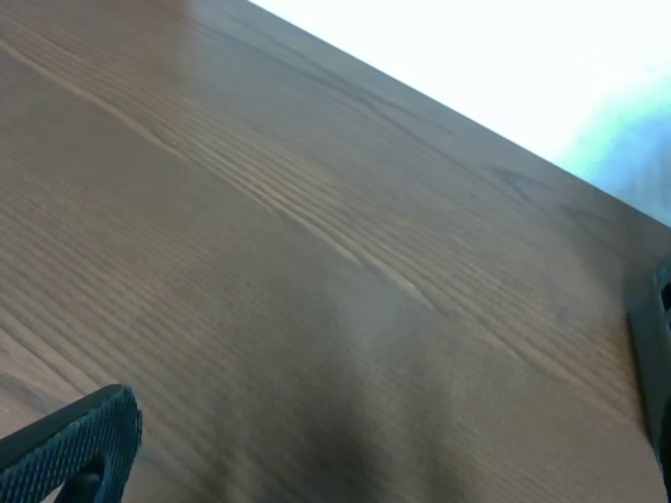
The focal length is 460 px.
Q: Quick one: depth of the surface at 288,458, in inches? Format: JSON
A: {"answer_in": 8.8}
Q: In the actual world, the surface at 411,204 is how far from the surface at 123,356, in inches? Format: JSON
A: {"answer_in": 10.5}
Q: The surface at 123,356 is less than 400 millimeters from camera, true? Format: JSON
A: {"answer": true}
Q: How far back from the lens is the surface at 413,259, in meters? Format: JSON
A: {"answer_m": 0.357}
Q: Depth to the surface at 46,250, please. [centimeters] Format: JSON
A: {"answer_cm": 26.8}
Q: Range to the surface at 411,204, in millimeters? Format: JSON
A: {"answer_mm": 410}
